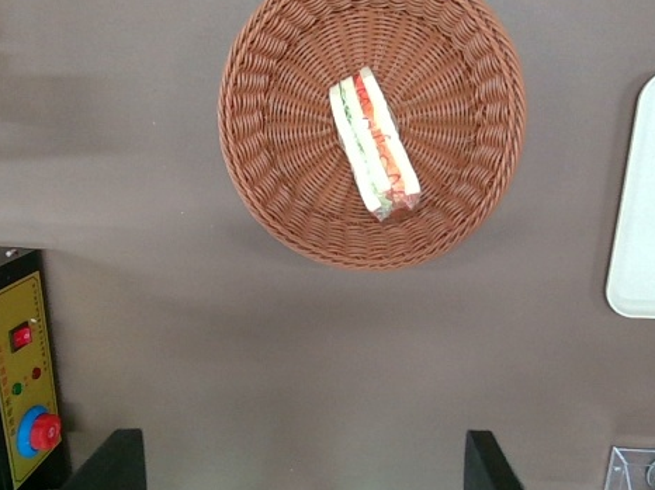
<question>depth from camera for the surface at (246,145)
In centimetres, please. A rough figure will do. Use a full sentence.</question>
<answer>The range from the camera to the surface at (246,145) is 56 centimetres.</answer>
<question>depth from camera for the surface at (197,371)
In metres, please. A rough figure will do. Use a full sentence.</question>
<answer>The distance from the camera to the surface at (197,371) is 0.67 metres.</answer>
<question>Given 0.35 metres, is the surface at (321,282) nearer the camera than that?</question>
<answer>nope</answer>
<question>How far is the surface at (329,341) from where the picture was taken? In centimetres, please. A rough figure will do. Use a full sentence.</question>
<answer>The distance from the camera to the surface at (329,341) is 65 centimetres.</answer>
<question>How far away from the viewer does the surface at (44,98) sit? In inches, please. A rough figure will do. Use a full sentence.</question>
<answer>The depth of the surface at (44,98) is 24 inches.</answer>
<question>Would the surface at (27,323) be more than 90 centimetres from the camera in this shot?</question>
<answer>nope</answer>
